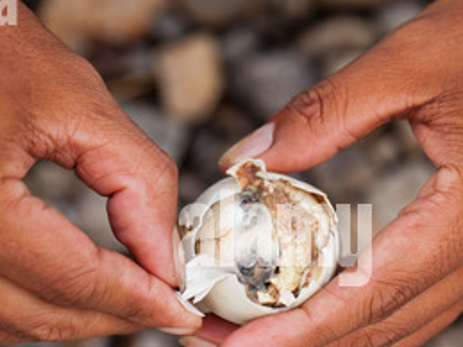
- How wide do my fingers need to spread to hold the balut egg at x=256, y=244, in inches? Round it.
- 2 in
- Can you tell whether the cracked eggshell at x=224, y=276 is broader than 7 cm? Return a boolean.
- false
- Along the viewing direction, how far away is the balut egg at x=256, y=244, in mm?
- 304 mm
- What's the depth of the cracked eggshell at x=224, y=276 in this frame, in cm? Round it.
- 30 cm
